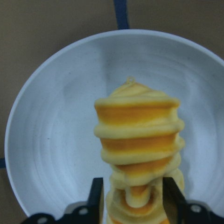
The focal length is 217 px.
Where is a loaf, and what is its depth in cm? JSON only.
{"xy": [137, 135], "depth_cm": 13.5}
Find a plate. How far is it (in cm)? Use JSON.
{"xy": [59, 131], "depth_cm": 18.9}
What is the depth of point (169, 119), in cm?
14.0
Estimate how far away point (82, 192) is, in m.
0.204
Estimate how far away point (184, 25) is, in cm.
16.2
